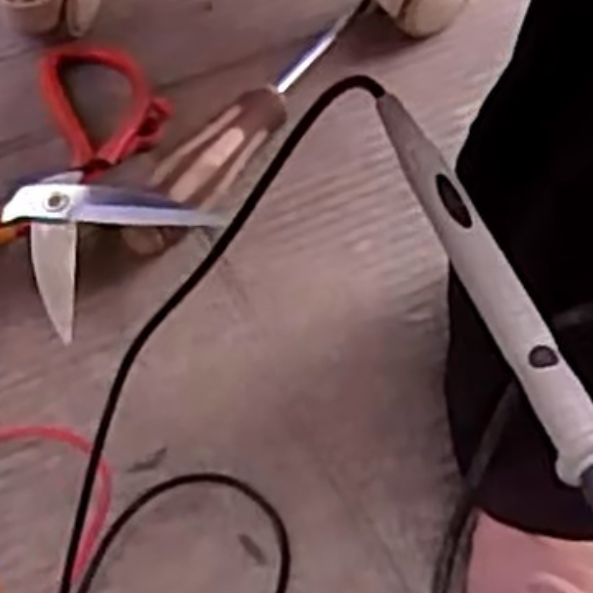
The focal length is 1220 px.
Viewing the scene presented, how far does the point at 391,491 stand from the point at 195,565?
86 millimetres

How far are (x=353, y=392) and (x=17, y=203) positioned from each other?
0.180 m

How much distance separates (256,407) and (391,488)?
0.067 meters

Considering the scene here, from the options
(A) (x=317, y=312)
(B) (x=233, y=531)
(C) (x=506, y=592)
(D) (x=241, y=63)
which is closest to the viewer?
(C) (x=506, y=592)

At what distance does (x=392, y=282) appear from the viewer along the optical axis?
1.905ft

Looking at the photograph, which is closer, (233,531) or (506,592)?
(506,592)

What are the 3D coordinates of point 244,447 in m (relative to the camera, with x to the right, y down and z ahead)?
(-0.022, 0.063, 0.532)

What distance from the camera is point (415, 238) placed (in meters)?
0.598

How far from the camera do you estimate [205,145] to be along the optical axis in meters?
0.590

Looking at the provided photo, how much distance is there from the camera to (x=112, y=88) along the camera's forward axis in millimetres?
640

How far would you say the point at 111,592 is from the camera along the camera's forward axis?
49.7 centimetres

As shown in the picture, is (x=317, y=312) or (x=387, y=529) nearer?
(x=387, y=529)

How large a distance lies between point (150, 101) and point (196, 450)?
189mm

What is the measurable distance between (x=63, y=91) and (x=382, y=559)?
0.946ft

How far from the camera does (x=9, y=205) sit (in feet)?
1.875

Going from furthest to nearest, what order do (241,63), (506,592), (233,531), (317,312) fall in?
(241,63) > (317,312) > (233,531) > (506,592)

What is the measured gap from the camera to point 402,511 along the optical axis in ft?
1.700

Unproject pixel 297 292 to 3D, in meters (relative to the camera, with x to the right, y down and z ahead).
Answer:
(0.000, -0.002, 0.575)

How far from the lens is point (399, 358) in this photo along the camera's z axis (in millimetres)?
558

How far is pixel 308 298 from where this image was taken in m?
0.574

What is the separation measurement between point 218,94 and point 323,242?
4.51 inches

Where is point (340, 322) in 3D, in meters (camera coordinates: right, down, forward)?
(0.020, 0.011, 0.568)
